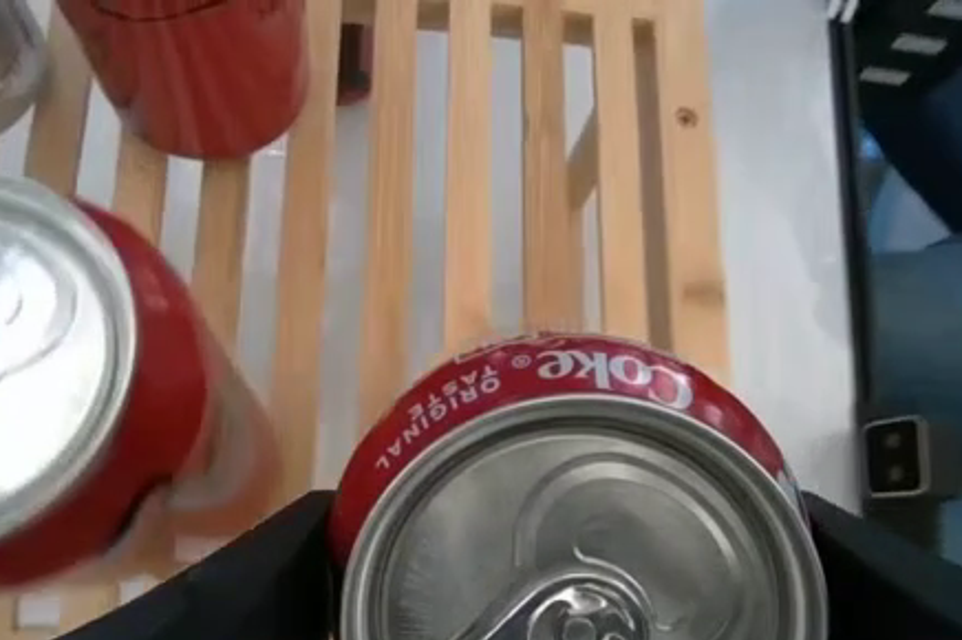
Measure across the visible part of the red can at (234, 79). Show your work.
Real size ≈ 5.9 cm
Edge pixels: (100, 79), (307, 79)
Size in the image = 307 − 100 = 207 px
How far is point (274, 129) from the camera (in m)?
0.226
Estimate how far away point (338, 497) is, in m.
0.095
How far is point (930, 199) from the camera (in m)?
0.787
